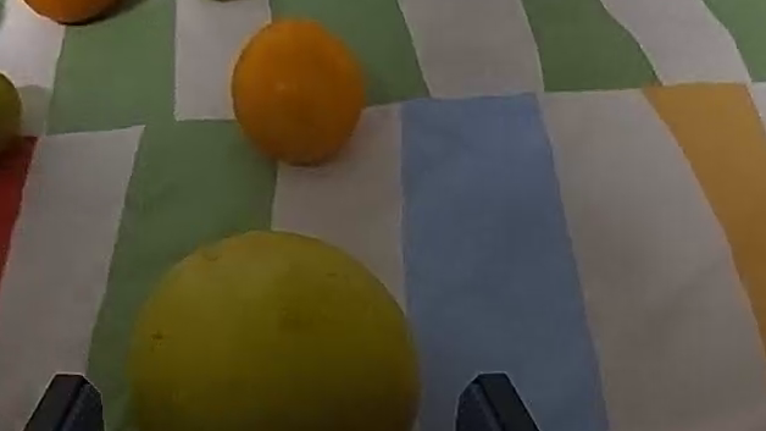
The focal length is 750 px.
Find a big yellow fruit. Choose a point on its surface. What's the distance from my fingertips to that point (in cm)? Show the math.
Where the fingertips would meet: pixel (285, 393), depth ≈ 12.9 cm
Big yellow fruit: pixel (272, 381), depth ≈ 10.7 cm
Forward = object depth − fingertip depth = 10.7 − 12.9 = -2.2 cm
Right of the fingertips ≈ -0.2 cm
Down from the fingertips ≈ -0.8 cm
Straight-line distance = √(forward² + right² + down²) = √((-2.2)² + (-0.2)² + (-0.8)²) = 2.3 cm
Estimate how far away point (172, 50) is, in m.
0.225
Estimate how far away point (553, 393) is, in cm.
14.2
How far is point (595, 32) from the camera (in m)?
0.213
